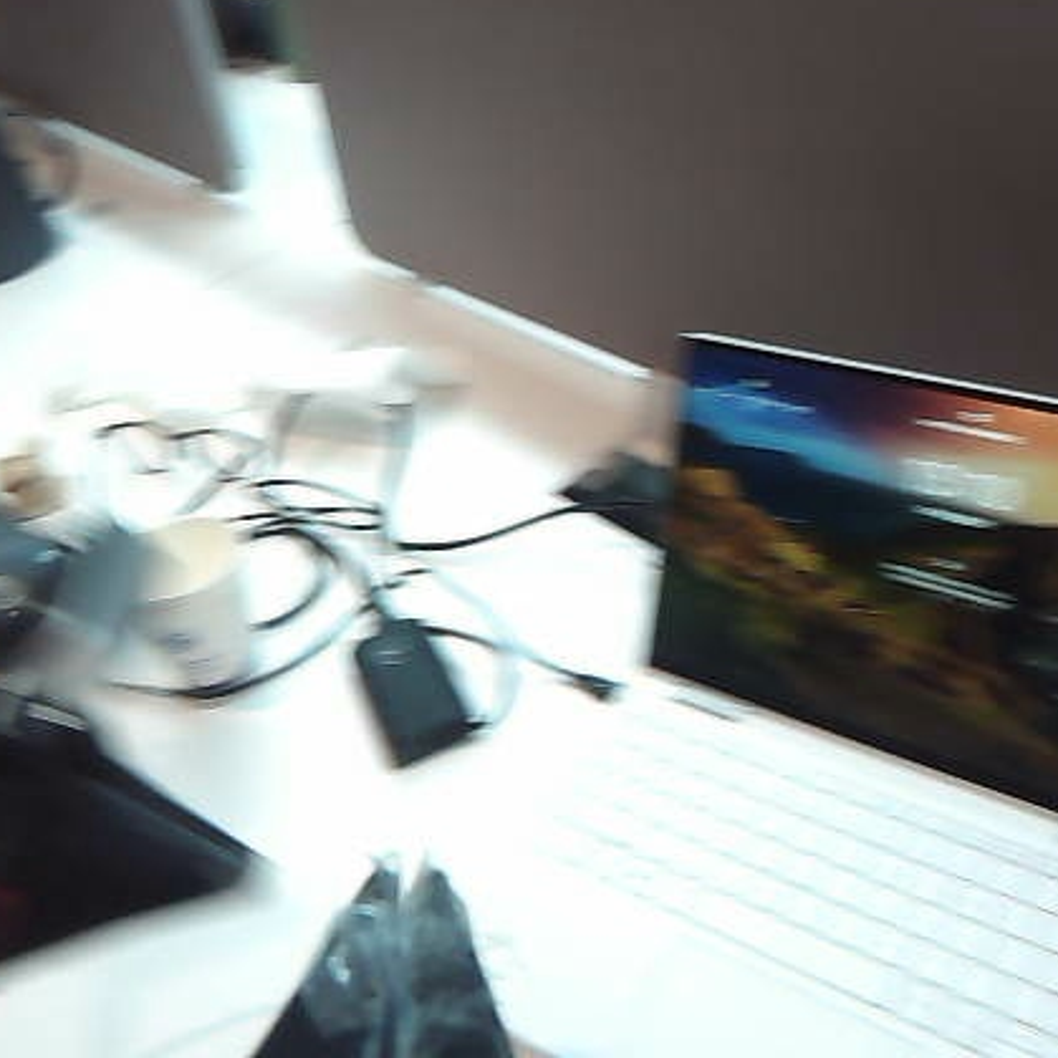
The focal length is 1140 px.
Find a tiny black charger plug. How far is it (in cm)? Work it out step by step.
Position in the image: (417, 703)
Edge pixels: (370, 705), (444, 668)
Size in the image = sqrt((444 - 370)^2 + (705 - 668)^2) = 83 px
Physical size: about 4.7 cm
Depth = focal length * physical size / size in the image = 1140 * 4.7 / 83 = 64.6 cm
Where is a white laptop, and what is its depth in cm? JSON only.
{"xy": [915, 786], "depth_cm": 57.5}
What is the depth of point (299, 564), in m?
0.792
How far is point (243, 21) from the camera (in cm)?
182.1
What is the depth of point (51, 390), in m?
1.033
